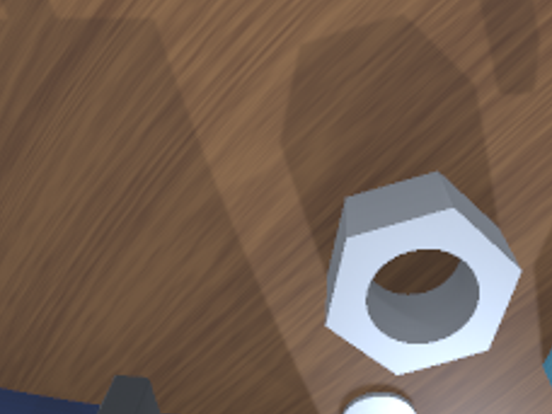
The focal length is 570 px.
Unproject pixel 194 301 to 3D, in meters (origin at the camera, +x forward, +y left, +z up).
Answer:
(0.148, 0.022, -0.024)

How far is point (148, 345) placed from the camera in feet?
0.511

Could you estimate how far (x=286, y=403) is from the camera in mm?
160

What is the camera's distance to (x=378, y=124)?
12.3 centimetres

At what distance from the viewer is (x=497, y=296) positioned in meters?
0.115

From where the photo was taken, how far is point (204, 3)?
116 millimetres

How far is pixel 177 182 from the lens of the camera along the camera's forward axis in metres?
0.134

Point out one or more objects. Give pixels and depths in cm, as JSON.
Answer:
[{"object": "nut", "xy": [429, 313], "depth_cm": 13.2}]

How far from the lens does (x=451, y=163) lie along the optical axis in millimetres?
125

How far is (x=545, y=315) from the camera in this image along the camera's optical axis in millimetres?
140
